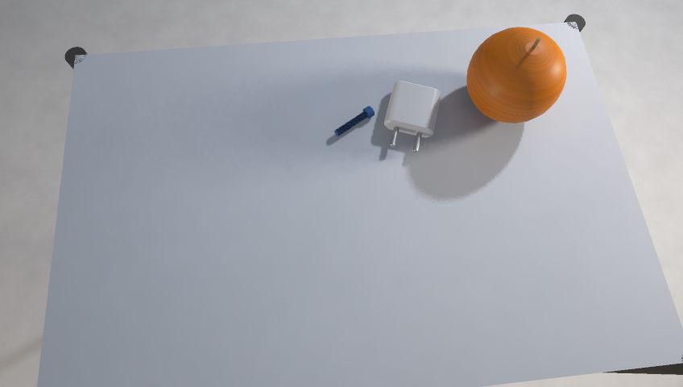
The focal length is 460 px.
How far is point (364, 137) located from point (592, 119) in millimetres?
195

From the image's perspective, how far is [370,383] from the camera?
0.313 meters

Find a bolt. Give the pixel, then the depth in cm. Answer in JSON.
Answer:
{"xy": [356, 120], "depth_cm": 37.6}

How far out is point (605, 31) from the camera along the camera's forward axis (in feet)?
3.830

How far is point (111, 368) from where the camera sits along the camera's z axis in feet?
1.023

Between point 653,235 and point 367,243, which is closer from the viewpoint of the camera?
point 367,243

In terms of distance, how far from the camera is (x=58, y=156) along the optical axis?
1.006 metres

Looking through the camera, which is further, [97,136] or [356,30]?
[356,30]

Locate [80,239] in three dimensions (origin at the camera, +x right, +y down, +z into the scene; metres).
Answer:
(-0.195, 0.034, 0.342)

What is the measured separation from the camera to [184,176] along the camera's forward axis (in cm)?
36.2

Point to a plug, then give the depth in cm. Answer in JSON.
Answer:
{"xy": [412, 111], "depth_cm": 37.1}

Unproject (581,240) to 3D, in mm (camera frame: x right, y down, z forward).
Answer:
(184, 36, 353)

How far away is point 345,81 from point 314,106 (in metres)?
0.036

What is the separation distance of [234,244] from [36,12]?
1150 millimetres

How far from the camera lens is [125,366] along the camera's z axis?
31.2 cm

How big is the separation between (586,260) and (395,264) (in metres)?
0.145

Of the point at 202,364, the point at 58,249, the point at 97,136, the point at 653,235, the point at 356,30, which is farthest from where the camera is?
the point at 356,30

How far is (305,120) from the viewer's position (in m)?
0.382

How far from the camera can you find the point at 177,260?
13.34 inches
